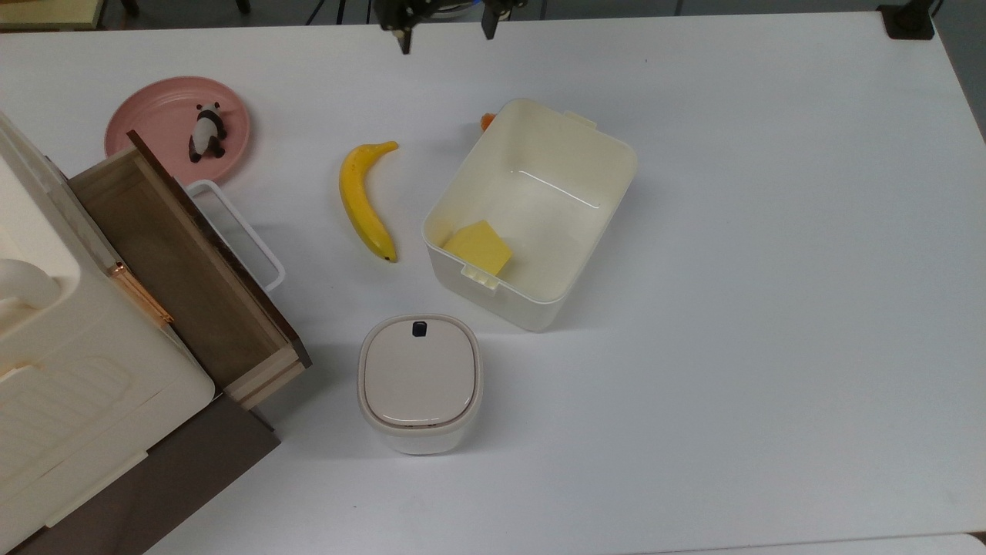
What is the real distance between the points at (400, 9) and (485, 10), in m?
0.10
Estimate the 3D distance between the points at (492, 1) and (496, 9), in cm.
2.2
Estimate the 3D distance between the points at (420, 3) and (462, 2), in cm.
4.1
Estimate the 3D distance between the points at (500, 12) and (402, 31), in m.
0.10
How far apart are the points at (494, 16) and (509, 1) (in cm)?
2.0
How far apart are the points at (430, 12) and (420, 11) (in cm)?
1.1
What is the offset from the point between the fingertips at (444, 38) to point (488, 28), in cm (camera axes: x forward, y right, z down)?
-0.2, 4.6, -1.0
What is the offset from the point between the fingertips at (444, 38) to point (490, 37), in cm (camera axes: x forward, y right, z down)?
0.6, 4.7, -0.4
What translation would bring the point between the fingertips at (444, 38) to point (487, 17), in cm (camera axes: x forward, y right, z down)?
-0.7, 4.5, -2.0
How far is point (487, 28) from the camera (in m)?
0.71
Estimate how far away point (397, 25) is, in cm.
65.9
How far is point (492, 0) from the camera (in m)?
0.66
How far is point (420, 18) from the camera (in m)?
0.65
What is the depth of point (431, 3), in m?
0.63
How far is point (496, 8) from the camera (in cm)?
67.9
